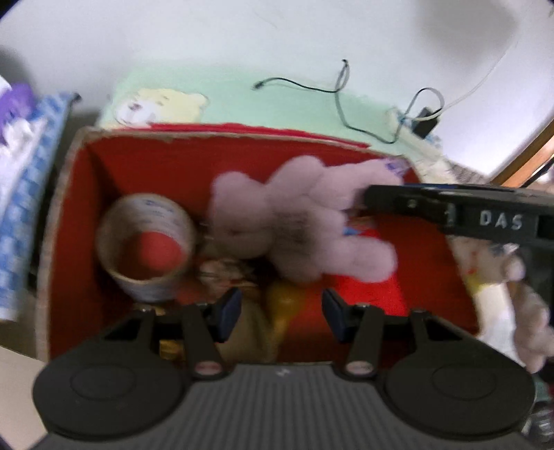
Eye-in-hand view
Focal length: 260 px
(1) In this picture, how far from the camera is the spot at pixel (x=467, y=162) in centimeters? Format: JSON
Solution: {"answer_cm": 91.6}
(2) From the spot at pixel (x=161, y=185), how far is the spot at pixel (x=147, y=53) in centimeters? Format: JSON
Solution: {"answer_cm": 40.4}
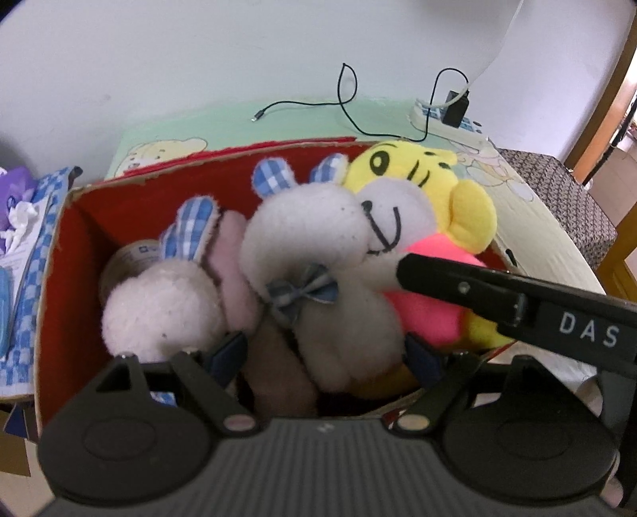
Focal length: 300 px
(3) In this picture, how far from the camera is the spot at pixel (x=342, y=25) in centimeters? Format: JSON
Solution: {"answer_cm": 42.8}
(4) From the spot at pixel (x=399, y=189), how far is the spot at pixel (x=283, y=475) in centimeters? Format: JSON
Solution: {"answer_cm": 17.7}
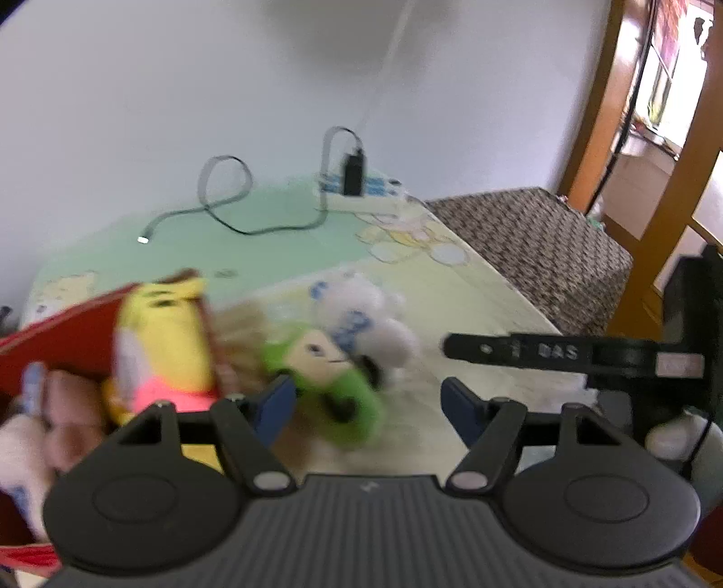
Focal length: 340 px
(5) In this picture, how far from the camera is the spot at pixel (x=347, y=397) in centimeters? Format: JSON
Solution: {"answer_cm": 26.8}
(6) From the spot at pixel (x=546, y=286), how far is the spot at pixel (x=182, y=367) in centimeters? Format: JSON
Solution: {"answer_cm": 74.8}
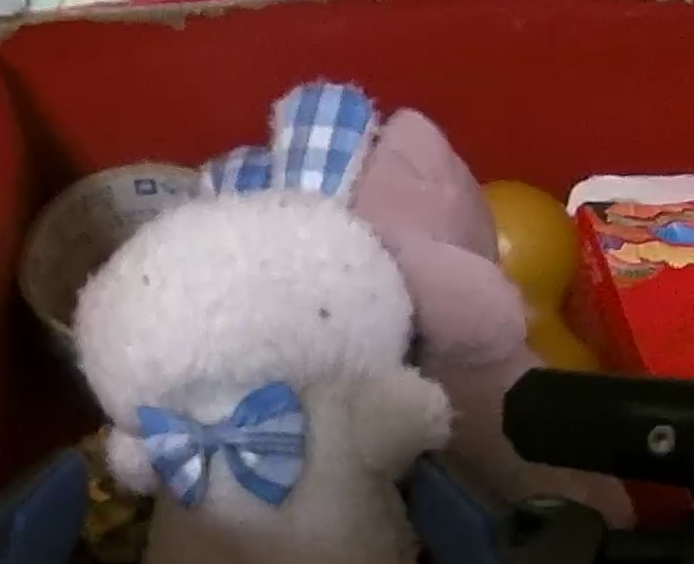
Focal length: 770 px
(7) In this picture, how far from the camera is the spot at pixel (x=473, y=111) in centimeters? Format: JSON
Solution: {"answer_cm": 27.3}
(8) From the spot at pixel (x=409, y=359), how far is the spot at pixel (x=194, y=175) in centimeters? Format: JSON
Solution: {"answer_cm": 12.3}
